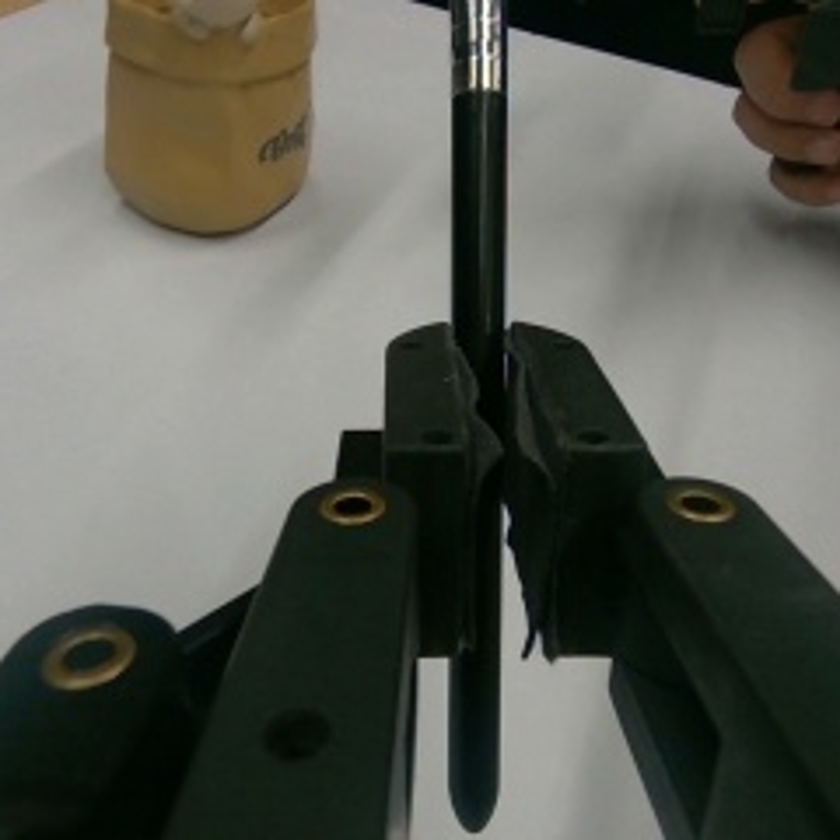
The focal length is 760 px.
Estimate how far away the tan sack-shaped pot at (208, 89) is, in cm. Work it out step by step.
Actual size ≈ 7.4 cm
Edges: (106, 117), (309, 117)
Size in the image = 309 - 106 = 203 px
Depth = focal length · actual size / size in the image = 760 · 7.4 / 203 = 27.7 cm
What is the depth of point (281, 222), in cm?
31.4
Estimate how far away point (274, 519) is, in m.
0.213
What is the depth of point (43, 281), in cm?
26.9
